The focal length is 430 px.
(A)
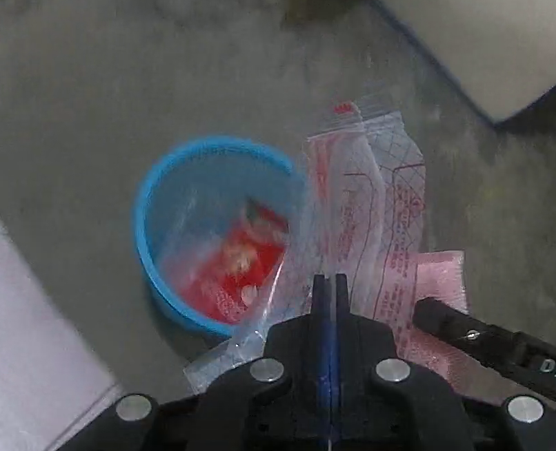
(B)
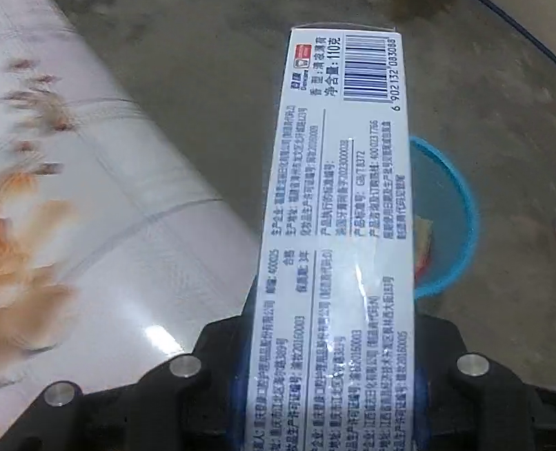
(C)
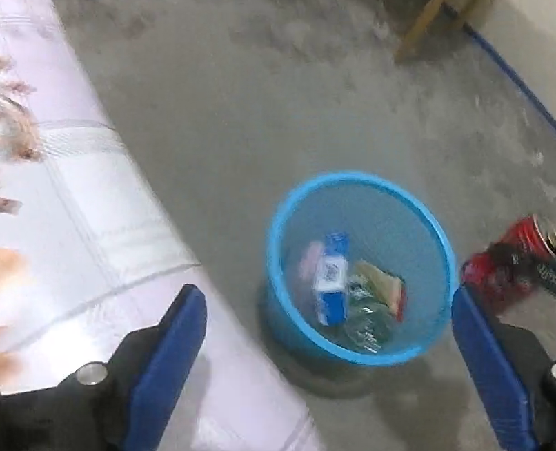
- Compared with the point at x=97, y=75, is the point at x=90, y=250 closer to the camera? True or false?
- true
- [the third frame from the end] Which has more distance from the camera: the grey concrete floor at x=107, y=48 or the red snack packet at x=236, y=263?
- the grey concrete floor
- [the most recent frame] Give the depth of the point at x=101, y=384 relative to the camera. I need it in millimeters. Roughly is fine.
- 73 mm
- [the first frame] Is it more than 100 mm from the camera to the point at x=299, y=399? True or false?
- false
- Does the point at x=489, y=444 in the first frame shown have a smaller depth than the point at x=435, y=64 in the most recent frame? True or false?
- true
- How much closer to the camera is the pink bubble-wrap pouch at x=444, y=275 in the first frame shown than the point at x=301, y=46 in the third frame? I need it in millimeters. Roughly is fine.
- 714 mm
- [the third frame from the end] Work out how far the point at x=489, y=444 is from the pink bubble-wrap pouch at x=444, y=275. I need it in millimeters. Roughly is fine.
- 176 mm
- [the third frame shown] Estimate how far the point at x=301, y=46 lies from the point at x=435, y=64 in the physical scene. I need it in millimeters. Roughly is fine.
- 399 mm
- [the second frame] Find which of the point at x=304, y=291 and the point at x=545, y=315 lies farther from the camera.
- the point at x=545, y=315
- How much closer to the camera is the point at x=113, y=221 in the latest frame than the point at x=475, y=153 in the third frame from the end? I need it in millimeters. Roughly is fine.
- 916 mm
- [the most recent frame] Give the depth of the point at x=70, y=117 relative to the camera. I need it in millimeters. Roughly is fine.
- 205 mm
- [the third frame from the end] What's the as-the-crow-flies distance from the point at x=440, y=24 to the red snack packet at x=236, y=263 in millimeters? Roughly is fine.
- 995 mm
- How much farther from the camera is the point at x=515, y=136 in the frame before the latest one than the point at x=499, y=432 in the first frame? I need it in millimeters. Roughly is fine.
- 815 mm
